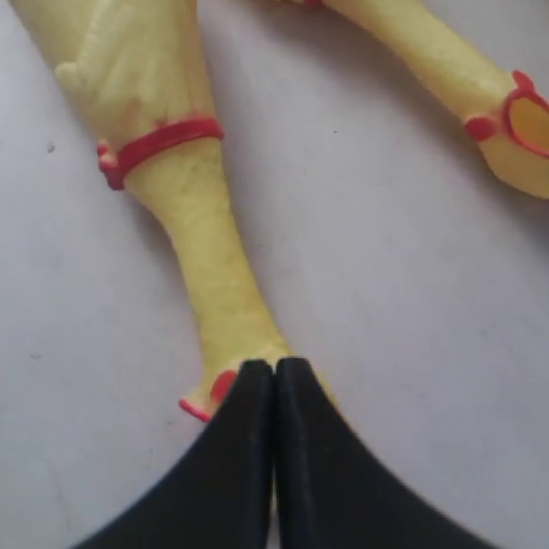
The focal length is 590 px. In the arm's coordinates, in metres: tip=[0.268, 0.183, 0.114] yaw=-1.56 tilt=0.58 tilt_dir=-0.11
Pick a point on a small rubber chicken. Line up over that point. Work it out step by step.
Small rubber chicken: pixel (536, 149)
Going straight down, the gripper lands at: (241, 386)
Error right in the image ~ 0.116 m
Error up in the image ~ 0.098 m
Image right, in the arm's axes = (cos(yaw), sin(yaw)) = (cos(-1.56), sin(-1.56)) = (0.011, -1.000)
Image up, in the arm's axes = (-sin(yaw), cos(yaw)) = (1.000, 0.011)
Move = error right * image right + error up * image up = 0.116 * (0.011, -1.000) + 0.098 * (1.000, 0.011) = (0.099, -0.115) m
Goal = tip + move = (0.268, 0.183) + (0.099, -0.115) = (0.367, 0.068) m
Distance to move = sqrt(0.099**2 + (-0.115)**2) = 0.152 m
Already lined up (within 0.02 m)? 0.152 >= 0.02, so no
